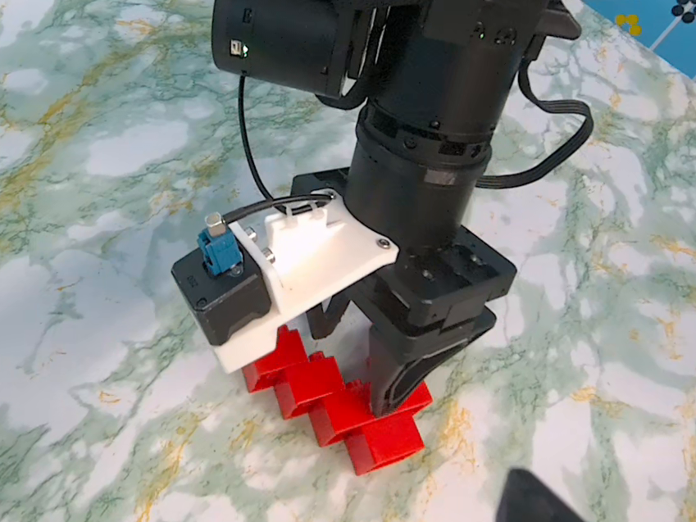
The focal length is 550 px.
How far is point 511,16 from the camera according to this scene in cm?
18.5

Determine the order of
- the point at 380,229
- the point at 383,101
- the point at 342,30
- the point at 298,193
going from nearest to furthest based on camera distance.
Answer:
1. the point at 342,30
2. the point at 383,101
3. the point at 380,229
4. the point at 298,193

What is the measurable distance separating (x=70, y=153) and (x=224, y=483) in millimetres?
234

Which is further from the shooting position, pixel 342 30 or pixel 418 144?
pixel 418 144

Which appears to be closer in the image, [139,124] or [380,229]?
[380,229]

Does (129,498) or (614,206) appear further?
(614,206)

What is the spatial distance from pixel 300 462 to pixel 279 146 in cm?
22.1

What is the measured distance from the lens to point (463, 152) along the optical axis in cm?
24.4

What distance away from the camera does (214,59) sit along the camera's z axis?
9.05 inches

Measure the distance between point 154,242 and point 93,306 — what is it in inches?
2.28

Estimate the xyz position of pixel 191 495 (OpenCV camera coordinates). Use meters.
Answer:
(-0.086, 0.117, 0.302)

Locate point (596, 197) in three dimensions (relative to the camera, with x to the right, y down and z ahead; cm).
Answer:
(20.3, -5.6, 52.2)

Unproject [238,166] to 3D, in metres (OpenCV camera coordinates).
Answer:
(-0.085, -0.069, 0.412)

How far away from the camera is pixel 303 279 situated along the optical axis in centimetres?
24.8

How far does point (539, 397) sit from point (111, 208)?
30.9 cm

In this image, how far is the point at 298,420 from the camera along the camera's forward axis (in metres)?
0.342

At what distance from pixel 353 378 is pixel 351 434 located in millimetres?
41

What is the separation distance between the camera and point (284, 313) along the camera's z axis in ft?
0.790

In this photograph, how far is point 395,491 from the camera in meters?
0.346

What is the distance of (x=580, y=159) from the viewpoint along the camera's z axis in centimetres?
53.9

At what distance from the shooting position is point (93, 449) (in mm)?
293

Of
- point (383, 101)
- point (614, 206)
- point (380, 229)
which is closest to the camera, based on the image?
point (383, 101)

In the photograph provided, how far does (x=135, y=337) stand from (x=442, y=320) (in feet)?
0.599
